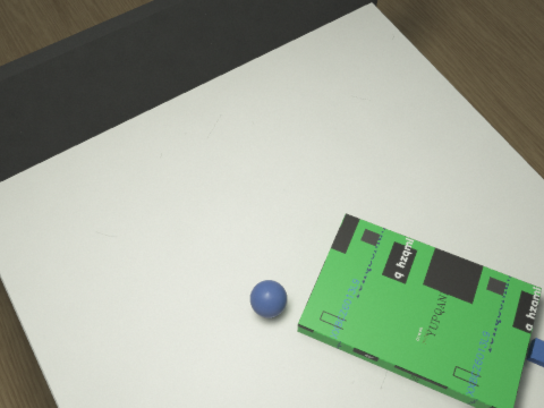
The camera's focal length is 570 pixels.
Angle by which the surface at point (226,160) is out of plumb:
90 degrees
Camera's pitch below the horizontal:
63 degrees
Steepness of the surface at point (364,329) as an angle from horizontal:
0 degrees
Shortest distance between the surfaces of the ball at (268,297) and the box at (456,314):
2cm
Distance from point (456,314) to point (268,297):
21cm
